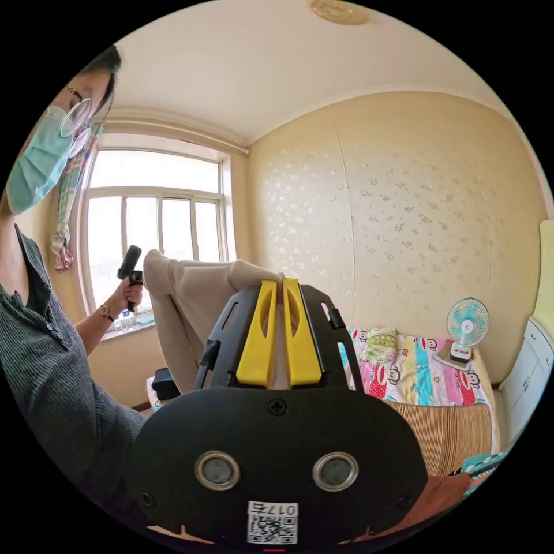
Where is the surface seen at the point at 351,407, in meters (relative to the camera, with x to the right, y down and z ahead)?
(0.026, 0.043, 0.042)

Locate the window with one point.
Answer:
(156, 231)

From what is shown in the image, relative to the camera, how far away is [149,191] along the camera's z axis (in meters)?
1.18

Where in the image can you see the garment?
(190, 300)

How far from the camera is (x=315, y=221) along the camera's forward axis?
4.705 ft

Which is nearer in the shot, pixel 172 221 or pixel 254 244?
pixel 172 221

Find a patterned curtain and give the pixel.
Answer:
[66,208]

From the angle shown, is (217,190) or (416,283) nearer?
(416,283)

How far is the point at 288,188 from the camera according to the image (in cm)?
155.8

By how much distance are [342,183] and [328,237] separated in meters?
0.51

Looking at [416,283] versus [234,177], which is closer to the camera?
[416,283]

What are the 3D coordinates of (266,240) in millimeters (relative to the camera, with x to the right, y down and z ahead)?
(-117, -512, 1897)

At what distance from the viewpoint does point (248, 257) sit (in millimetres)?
2027

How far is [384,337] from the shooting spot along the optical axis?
1014mm

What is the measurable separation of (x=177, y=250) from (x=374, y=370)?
2.04 m

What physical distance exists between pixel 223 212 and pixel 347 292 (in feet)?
5.70

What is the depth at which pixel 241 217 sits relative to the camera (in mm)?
1920

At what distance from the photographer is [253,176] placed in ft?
6.07

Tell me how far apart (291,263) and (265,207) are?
764 mm

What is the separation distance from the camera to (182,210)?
5.023 feet
